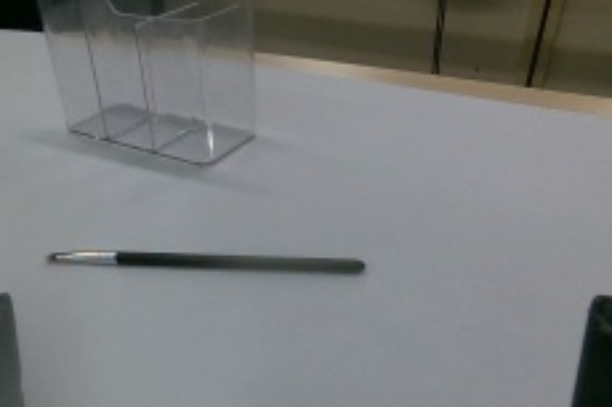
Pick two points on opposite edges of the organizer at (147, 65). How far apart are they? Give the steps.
Actual span ≈ 13.3 cm
Edges: (51, 62), (254, 62)
Span in the image = 254 - 51 = 203 px
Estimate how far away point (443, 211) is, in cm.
29.9
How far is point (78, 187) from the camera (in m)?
0.341
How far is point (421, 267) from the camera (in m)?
0.261
